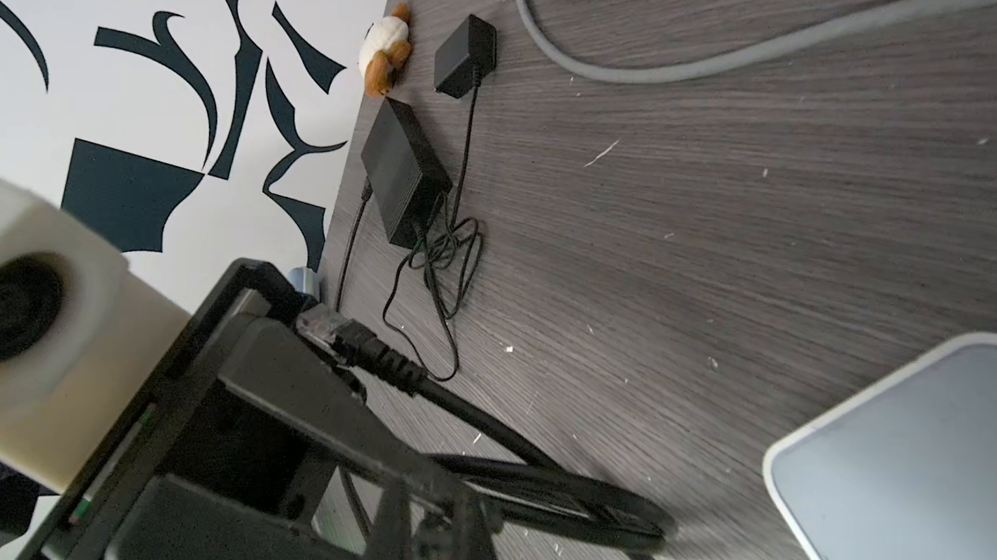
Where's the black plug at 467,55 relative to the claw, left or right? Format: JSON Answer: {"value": "right"}
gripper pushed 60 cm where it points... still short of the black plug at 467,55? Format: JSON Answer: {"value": false}
